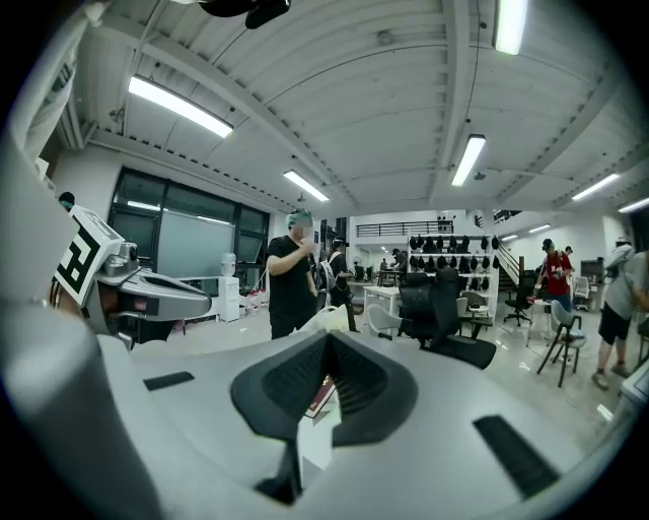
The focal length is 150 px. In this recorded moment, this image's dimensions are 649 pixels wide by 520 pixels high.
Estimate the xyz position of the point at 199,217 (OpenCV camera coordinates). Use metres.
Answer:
(-2.701, -0.793, 2.576)

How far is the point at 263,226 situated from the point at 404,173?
3.68 metres

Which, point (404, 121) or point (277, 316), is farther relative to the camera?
point (404, 121)

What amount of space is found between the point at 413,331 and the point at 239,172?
3.70 metres

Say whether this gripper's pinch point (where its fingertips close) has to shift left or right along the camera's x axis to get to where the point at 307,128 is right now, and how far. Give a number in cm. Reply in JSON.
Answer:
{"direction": "left", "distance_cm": 26.3}

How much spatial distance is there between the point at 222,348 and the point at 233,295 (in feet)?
3.91

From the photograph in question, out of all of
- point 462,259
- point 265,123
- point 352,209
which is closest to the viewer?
point 265,123

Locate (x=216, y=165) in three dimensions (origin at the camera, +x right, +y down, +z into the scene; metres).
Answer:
(-2.033, -1.642, 2.155)

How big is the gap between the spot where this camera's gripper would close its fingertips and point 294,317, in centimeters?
121.4

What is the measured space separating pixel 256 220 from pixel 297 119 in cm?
302.8

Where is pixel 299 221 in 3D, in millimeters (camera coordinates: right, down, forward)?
(-254, -294, 1288)

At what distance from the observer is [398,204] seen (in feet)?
12.08

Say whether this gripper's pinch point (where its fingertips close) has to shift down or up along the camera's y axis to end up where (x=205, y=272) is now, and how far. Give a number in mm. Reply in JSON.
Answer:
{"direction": "down", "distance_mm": 301}

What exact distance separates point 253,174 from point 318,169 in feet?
4.53

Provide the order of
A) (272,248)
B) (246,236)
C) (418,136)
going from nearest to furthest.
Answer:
(272,248) < (418,136) < (246,236)

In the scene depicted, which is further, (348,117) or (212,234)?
(212,234)

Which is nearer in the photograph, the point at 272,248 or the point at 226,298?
the point at 272,248

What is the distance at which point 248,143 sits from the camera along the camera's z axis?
70.04 inches

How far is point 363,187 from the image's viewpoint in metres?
3.14

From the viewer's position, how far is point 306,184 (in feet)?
7.88

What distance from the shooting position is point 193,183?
2253mm

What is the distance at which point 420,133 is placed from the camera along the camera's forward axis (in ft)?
4.85

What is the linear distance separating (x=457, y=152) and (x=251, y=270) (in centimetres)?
509.4

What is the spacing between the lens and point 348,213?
429.8cm

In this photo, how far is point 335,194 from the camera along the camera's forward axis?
3556 millimetres

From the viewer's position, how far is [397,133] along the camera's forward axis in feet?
5.13

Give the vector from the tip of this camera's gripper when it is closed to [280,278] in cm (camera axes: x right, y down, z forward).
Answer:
(-37.7, 12.7, 106.1)
